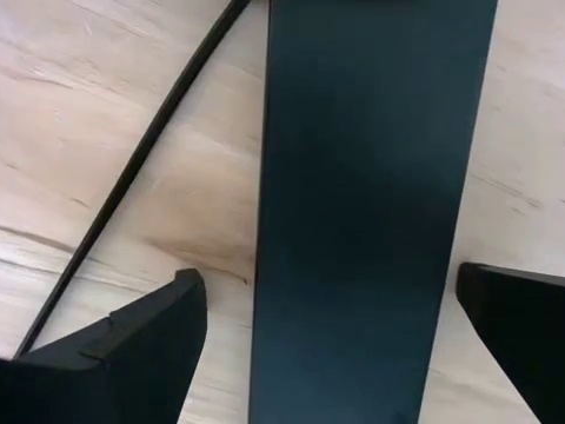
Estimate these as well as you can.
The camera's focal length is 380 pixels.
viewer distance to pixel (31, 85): 8.5 cm.
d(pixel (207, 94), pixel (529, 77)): 7.1 cm.
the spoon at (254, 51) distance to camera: Not found.
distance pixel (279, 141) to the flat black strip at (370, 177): 2.2 cm.
